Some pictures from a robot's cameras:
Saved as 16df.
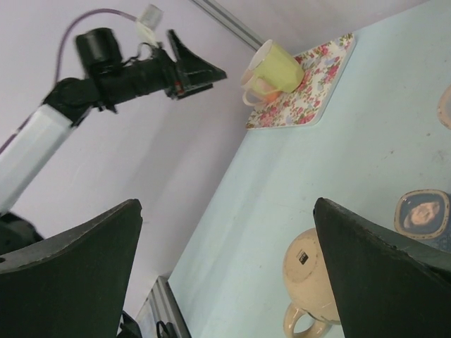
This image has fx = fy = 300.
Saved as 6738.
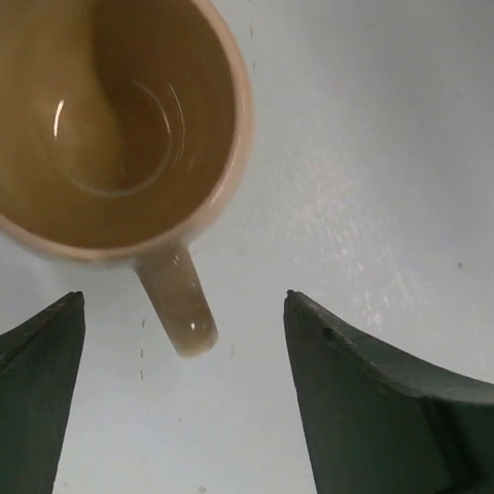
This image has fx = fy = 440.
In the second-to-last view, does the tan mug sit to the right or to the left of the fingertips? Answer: Right.
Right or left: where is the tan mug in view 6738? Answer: Left.
